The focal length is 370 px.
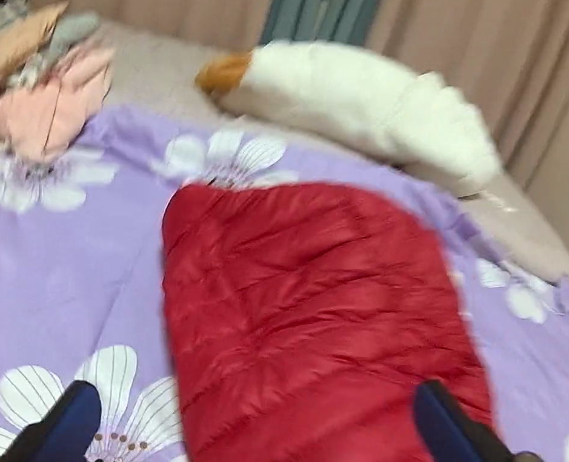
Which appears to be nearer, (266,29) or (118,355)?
(118,355)

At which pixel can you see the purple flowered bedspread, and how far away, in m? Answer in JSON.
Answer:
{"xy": [28, 269], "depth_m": 0.324}

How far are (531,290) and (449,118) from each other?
1.173ft

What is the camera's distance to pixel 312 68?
62.8cm

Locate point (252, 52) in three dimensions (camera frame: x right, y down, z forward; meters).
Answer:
(-0.050, -0.316, 0.600)

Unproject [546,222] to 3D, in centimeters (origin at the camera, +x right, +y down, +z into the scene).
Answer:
(70.3, -4.6, 81.6)

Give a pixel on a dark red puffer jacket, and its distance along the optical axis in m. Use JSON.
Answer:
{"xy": [312, 361], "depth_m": 0.221}

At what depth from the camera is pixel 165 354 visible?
11.91 inches

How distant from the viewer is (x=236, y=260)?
29.2 centimetres

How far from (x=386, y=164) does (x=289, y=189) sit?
1.306 ft

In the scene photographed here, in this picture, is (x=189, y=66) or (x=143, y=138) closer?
(x=143, y=138)

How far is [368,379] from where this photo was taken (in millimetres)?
213

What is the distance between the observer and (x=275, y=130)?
639mm

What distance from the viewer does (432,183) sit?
2.128 feet

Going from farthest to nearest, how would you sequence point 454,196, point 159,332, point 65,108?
point 454,196 → point 65,108 → point 159,332

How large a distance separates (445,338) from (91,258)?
1.171ft

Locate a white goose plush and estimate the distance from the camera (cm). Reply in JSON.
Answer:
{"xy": [355, 106], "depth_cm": 61.6}

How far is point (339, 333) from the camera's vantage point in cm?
23.5

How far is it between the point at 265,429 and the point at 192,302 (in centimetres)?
12.3

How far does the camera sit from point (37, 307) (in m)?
0.29
